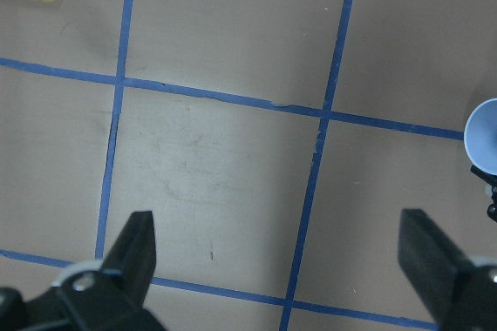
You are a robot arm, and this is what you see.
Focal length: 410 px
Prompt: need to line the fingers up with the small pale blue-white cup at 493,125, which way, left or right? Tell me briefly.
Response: Should be right.

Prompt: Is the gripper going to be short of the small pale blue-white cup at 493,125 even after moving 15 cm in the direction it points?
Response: Yes.

